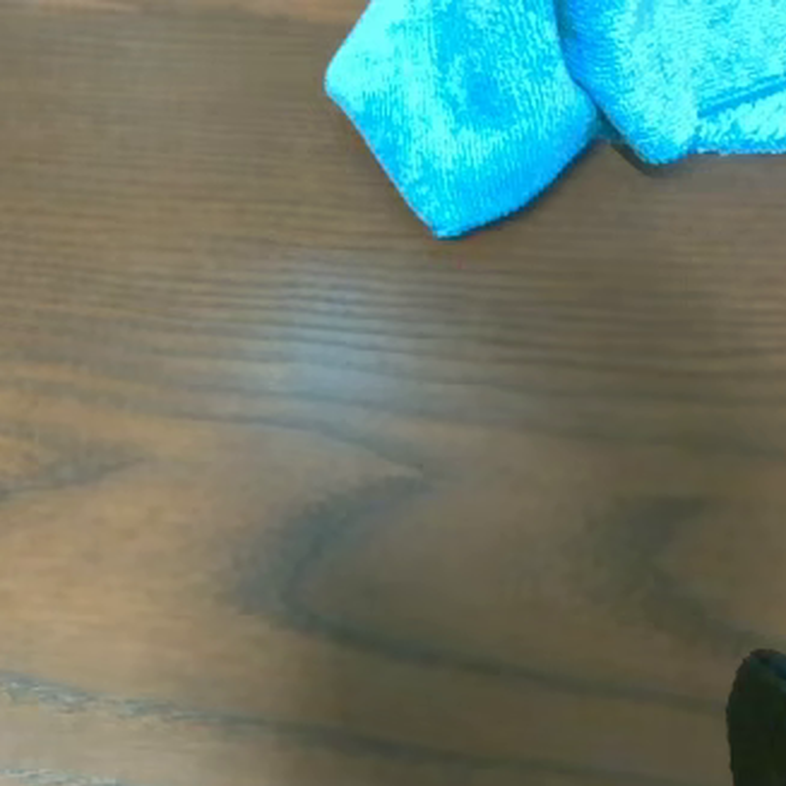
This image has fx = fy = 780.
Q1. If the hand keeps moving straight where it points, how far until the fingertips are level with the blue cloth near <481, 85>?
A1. around 19.0 cm

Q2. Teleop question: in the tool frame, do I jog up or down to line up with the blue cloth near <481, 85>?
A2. up

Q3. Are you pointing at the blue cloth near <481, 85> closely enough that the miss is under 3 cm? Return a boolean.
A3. false

